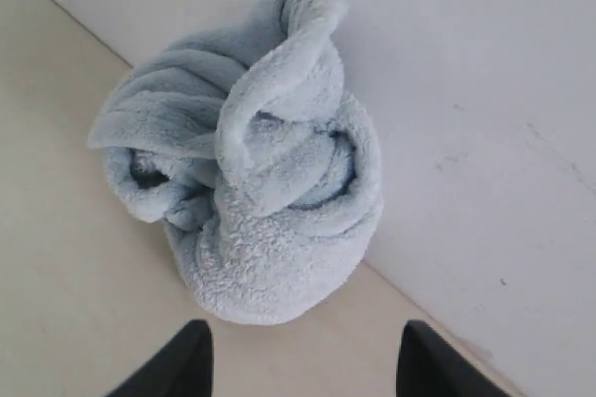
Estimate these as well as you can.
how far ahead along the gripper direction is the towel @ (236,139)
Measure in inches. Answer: 3.9 inches
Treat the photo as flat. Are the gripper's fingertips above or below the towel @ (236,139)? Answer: below
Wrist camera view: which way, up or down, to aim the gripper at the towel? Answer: up
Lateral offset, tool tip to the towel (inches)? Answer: 1.1 inches to the left
